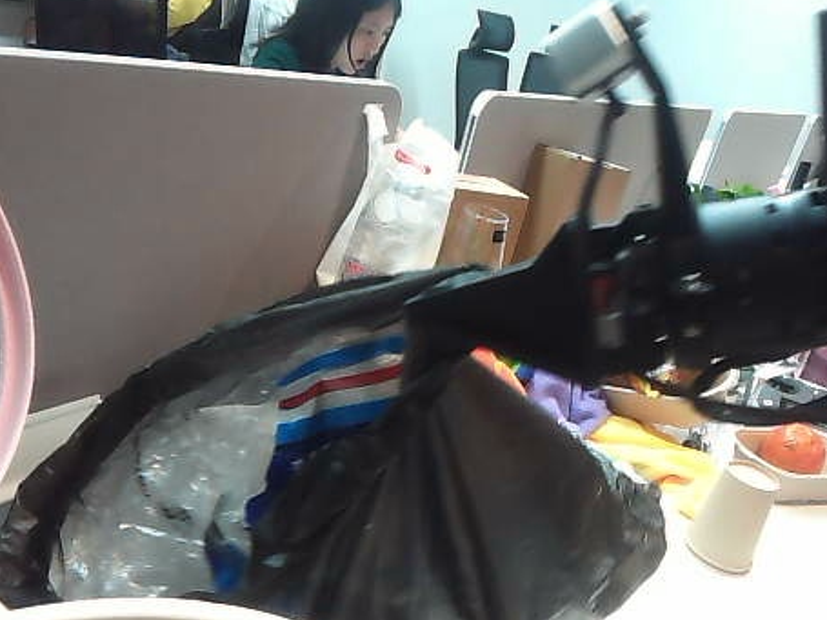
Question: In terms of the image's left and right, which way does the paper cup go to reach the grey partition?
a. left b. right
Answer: a. left

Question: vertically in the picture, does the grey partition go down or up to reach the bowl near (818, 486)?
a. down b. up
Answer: a. down

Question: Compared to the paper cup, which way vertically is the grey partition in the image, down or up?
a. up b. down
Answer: a. up

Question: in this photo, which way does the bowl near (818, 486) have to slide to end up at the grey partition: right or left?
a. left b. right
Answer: a. left

